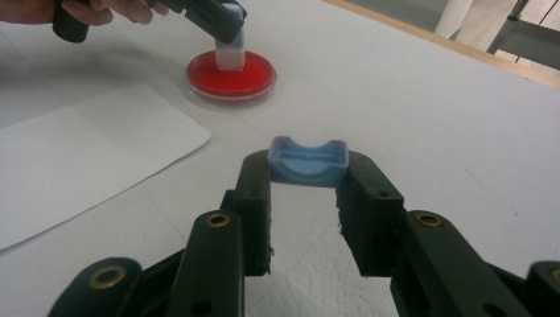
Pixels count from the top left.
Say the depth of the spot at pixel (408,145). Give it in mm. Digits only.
225
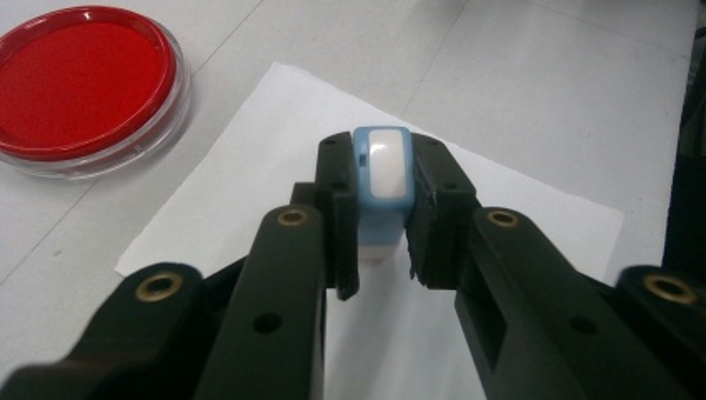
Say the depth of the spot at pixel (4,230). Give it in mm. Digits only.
128
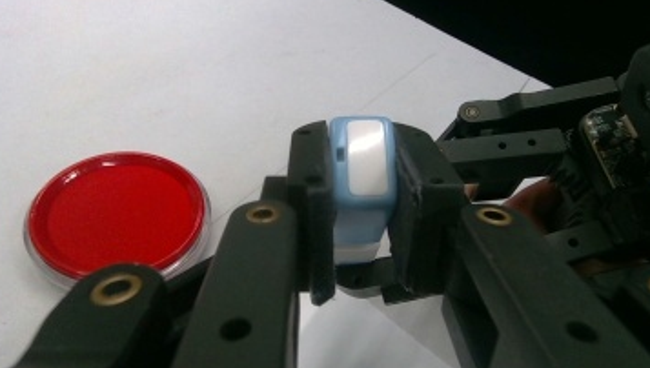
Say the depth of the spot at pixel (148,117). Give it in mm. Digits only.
253
